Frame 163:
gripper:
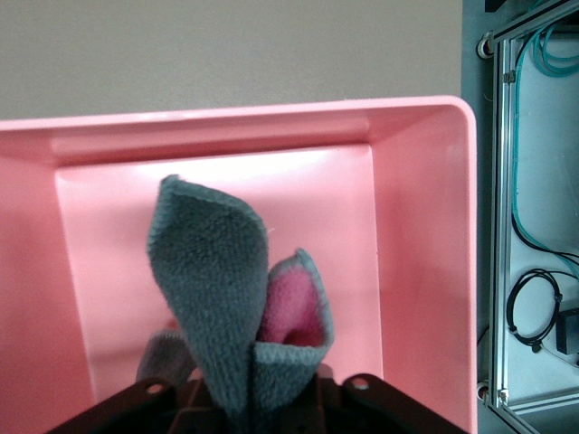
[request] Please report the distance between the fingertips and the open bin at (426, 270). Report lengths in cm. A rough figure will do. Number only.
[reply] 11
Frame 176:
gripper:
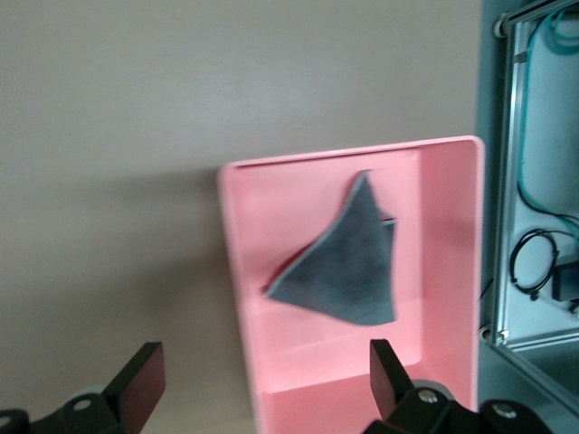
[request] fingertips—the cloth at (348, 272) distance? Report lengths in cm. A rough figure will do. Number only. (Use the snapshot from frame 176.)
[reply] 27
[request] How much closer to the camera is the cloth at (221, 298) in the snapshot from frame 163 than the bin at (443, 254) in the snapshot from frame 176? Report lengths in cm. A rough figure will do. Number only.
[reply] 30
